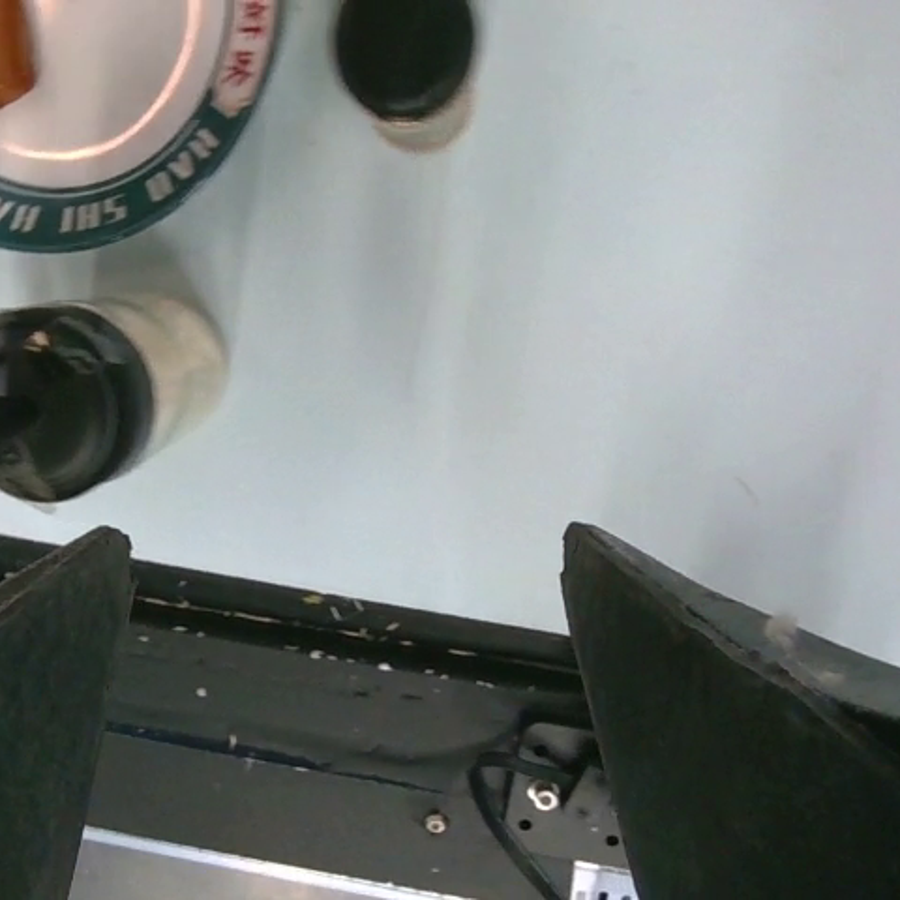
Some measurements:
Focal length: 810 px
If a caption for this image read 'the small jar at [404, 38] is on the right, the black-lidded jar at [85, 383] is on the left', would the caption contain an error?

no

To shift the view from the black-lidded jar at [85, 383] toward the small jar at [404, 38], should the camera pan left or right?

right

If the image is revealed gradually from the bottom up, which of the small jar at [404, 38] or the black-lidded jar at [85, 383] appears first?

the black-lidded jar

